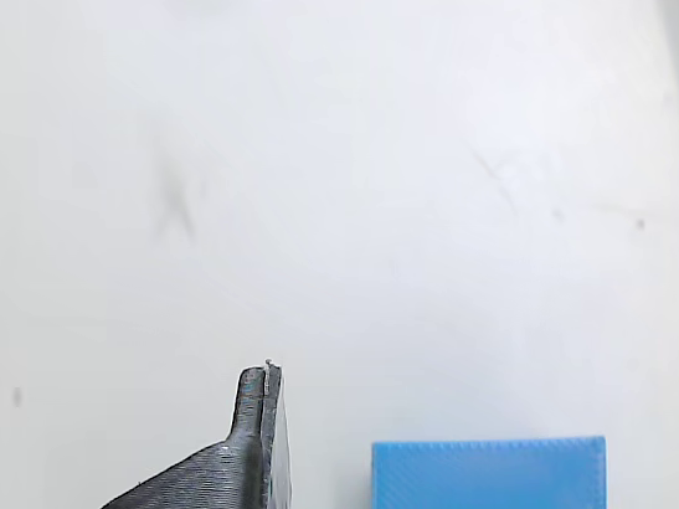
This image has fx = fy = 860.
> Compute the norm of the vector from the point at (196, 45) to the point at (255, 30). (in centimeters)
2.0 centimeters.
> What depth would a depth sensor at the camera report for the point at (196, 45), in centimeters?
26.8 centimeters.
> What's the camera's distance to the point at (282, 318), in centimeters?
23.5 centimeters.
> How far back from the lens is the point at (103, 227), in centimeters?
24.8 centimeters.
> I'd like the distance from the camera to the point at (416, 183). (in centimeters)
24.7 centimeters.
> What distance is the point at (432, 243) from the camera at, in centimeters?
24.0 centimeters.
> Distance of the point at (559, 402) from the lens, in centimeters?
22.2 centimeters.
